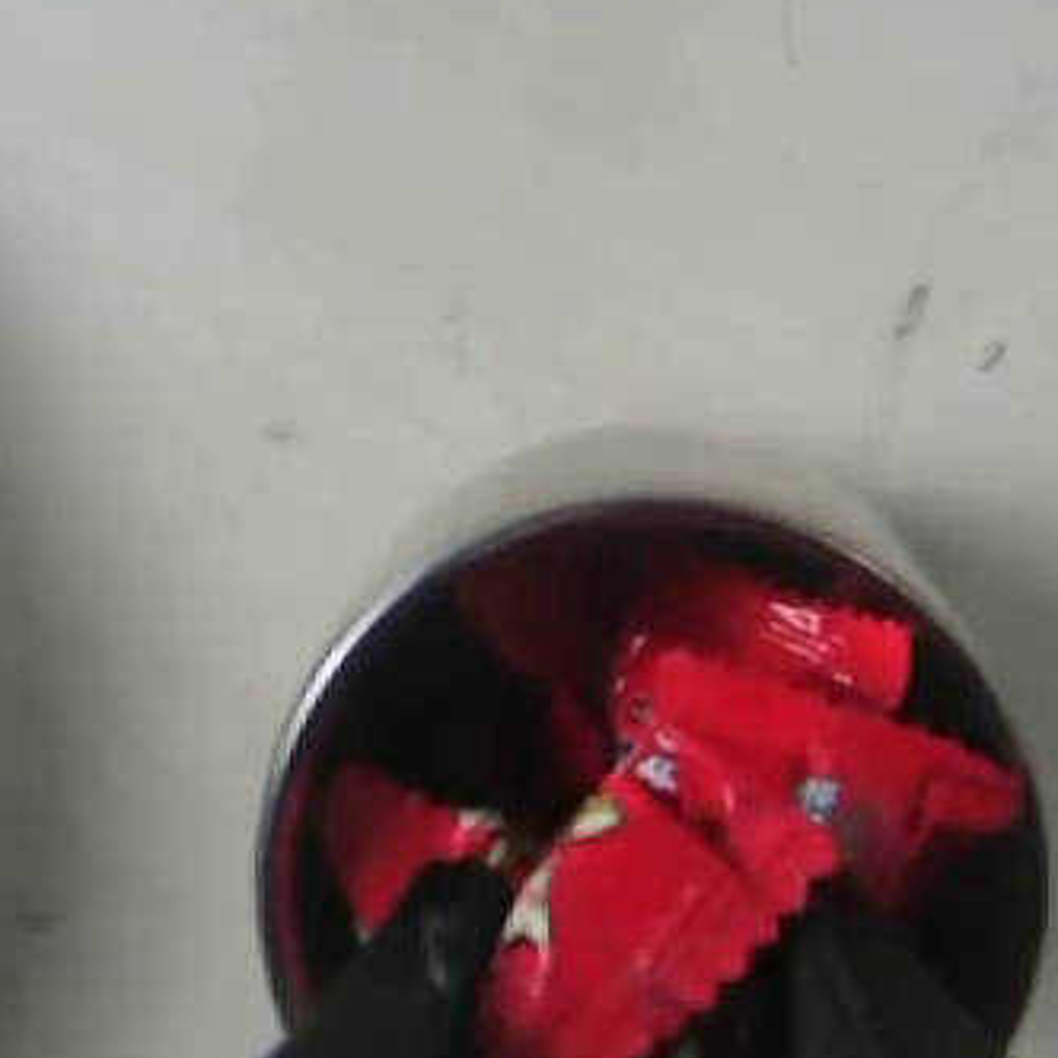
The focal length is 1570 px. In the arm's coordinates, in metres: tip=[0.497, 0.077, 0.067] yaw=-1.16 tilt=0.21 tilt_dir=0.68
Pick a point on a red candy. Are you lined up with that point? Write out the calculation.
Red candy: at (661, 963)
Going straight down, the gripper lands at: (643, 972)
Gap right in the picture: about 0.001 m
Gap up in the picture: about 0.008 m
Picture right, in the arm's axes = (cos(yaw), sin(yaw)) = (cos(-1.16), sin(-1.16)) = (0.399, -0.917)
Picture up, in the arm's axes = (-sin(yaw), cos(yaw)) = (0.917, 0.399)
Move = gap right * picture right + gap up * picture up = 0.001 * (0.399, -0.917) + 0.008 * (0.917, 0.399) = (0.008, 0.002) m
Goal = tip + move = (0.497, 0.077) + (0.008, 0.002) = (0.505, 0.079) m
Length of the move = sqrt(0.008^2 + 0.002^2) = 0.008 m
Lined up (within 0.02 m)? 0.008 < 0.02, so yes
